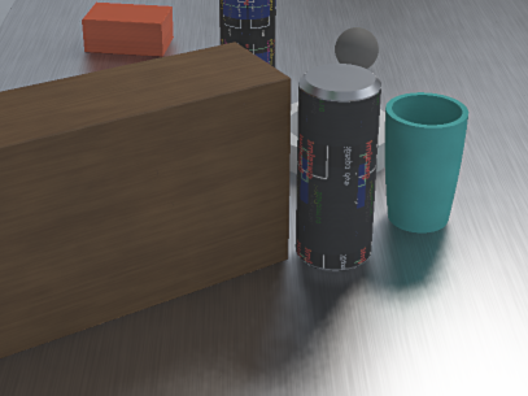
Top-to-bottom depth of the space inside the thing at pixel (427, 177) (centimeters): 8.5
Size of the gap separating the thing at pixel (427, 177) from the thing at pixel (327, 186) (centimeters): 2.7
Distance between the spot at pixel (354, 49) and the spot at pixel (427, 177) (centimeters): 28.7
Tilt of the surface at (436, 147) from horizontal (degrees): 88
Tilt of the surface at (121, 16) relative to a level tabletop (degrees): 2
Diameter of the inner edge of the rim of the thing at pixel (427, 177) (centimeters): 5.0
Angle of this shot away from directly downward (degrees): 60
